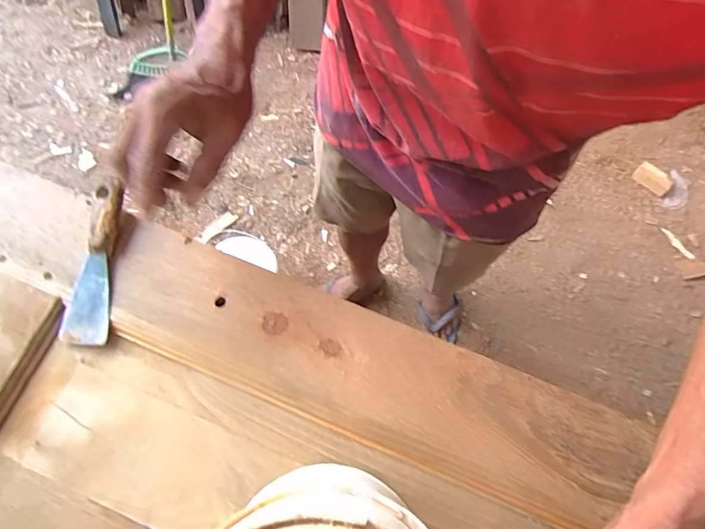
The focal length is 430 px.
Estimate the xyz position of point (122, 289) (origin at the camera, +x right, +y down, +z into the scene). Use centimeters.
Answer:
(-22.6, 2.4, 41.9)

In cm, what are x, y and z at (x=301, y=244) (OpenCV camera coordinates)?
(-15.4, -6.0, 129.1)

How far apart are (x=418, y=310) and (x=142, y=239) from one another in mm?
884

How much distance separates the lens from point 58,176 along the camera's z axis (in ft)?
4.440

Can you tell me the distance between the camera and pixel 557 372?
1.168m

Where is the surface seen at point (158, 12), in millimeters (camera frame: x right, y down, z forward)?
(-657, -854, 1446)

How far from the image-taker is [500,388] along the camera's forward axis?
394mm

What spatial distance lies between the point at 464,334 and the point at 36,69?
1743 millimetres

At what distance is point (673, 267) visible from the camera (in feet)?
4.154

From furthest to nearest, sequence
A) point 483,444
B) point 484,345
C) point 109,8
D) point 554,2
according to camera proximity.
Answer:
point 109,8 > point 484,345 > point 483,444 > point 554,2

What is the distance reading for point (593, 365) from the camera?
1176 millimetres

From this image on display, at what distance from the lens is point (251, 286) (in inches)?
16.74

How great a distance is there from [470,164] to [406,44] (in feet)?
0.494

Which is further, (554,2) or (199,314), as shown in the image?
(199,314)

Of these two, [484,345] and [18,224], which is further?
[484,345]

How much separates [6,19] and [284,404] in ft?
6.889

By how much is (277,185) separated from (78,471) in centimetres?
106.7

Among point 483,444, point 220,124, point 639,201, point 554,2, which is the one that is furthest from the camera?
point 639,201

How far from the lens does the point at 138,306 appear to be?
0.416 meters

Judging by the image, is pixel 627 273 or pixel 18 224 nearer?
pixel 18 224

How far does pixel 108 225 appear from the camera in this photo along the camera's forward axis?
16.57 inches

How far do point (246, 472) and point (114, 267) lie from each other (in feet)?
0.773

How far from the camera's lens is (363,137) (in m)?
0.540
